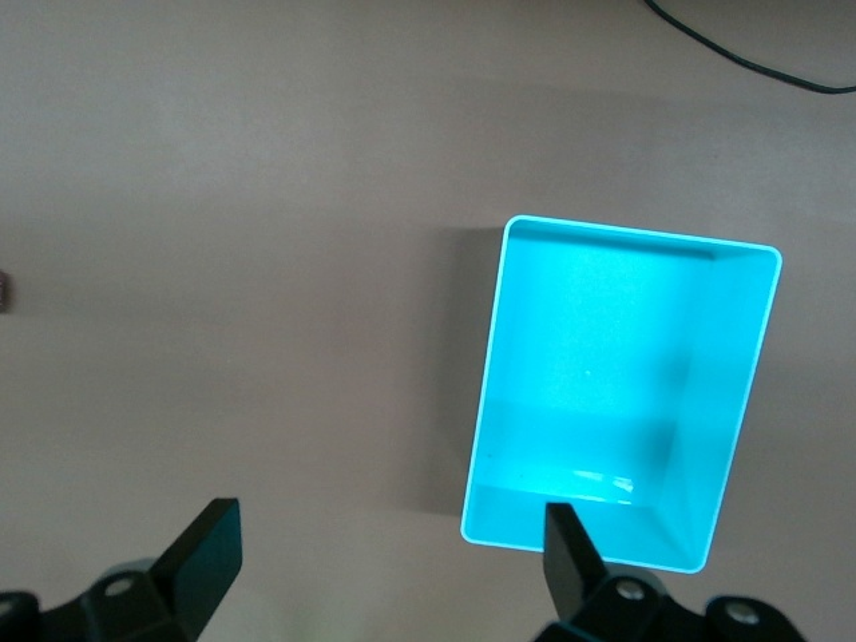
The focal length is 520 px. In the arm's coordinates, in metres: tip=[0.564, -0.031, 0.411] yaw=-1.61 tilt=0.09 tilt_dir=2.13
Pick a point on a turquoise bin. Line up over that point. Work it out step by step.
Turquoise bin: pixel (625, 340)
Where the gripper would land: (444, 318)
Gap right in the picture: about 0.188 m
Gap up in the picture: about -0.023 m
Picture right, in the arm's axes = (cos(yaw), sin(yaw)) = (cos(-1.61), sin(-1.61)) = (-0.039, -0.999)
Picture up, in the arm's axes = (-sin(yaw), cos(yaw)) = (0.999, -0.039)
Move = gap right * picture right + gap up * picture up = 0.188 * (-0.039, -0.999) + (-0.023) * (0.999, -0.039) = (-0.030, -0.187) m
Target = tip + move = (0.564, -0.031) + (-0.030, -0.187) = (0.534, -0.218) m
Length of the move = sqrt((-0.030)^2 + (-0.187)^2) = 0.189 m
Lined up before moving (within 0.02 m)? 0.189 >= 0.02, so no
